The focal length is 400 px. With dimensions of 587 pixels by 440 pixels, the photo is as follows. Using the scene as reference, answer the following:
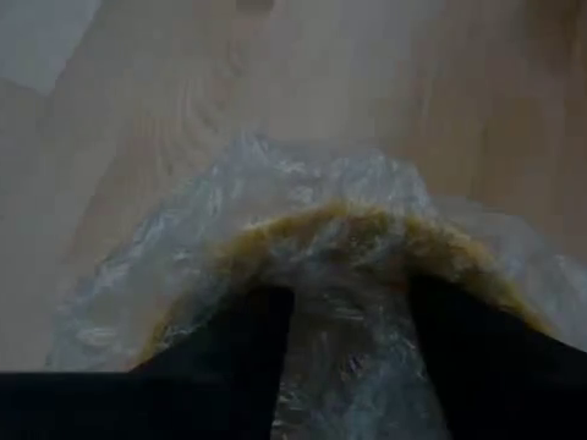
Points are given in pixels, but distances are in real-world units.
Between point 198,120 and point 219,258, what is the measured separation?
12.6cm

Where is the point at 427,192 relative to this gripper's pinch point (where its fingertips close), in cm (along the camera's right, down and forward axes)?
(5.2, -3.3, 8.7)

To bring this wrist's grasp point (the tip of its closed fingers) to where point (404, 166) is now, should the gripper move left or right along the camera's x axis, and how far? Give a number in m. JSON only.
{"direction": "right", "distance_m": 0.041}

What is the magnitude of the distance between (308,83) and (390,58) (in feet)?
0.168

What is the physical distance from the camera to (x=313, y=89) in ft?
0.693

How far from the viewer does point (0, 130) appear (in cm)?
19.1

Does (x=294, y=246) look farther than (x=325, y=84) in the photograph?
No

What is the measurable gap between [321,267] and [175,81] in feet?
0.501

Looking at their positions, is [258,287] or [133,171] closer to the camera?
[258,287]

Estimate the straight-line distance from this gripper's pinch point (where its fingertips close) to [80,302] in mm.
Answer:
122

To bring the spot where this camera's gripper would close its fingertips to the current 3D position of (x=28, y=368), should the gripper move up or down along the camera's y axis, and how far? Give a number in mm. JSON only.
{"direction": "down", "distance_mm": 40}

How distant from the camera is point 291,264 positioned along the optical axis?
96 millimetres

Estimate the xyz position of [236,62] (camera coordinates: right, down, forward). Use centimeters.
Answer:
(-3.0, -8.4, 21.3)

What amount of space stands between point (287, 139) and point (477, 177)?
3.94 inches

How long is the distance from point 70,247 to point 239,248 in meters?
0.120

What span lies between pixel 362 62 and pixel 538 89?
0.104 m

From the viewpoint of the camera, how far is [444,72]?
221 millimetres

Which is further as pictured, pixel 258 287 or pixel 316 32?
pixel 316 32

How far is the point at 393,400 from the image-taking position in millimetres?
107

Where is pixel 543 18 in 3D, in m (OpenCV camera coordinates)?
(0.156, -0.126, 0.239)

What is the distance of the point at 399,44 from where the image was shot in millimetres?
225

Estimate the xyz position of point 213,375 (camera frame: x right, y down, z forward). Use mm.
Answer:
(-11, 22, 55)

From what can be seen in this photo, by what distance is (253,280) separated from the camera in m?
0.097

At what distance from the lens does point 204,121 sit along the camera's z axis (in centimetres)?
20.1

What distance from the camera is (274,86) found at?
0.210 metres
